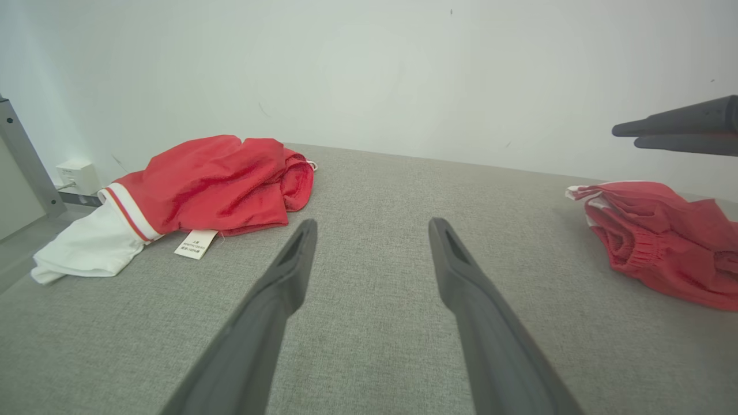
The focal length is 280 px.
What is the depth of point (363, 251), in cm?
26.6
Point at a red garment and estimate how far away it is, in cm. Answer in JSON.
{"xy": [667, 237], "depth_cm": 22.7}
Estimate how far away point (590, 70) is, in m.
0.537
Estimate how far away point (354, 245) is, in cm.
27.2
